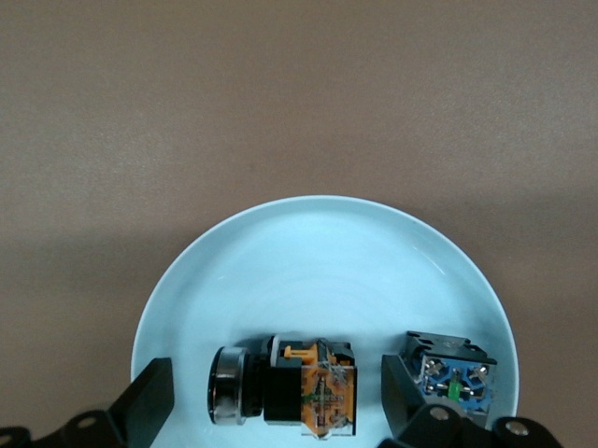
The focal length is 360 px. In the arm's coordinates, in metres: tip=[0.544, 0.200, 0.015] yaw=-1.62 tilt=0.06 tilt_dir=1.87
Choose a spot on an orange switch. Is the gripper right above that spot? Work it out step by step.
Orange switch: at (296, 384)
Going straight down, the gripper lands at: (279, 364)
Error right in the image ~ 0.008 m
Error up in the image ~ -0.006 m
Image right, in the arm's axes = (cos(yaw), sin(yaw)) = (cos(-1.62), sin(-1.62)) = (-0.049, -0.999)
Image up, in the arm's axes = (-sin(yaw), cos(yaw)) = (0.999, -0.049)
Move = error right * image right + error up * image up = 0.008 * (-0.049, -0.999) + (-0.006) * (0.999, -0.049) = (-0.006, -0.008) m
Goal = tip + move = (0.544, 0.200) + (-0.006, -0.008) = (0.538, 0.192) m
Distance to move = sqrt((-0.006)**2 + (-0.008)**2) = 0.010 m
Lined up (within 0.02 m)? 0.010 < 0.02, so yes
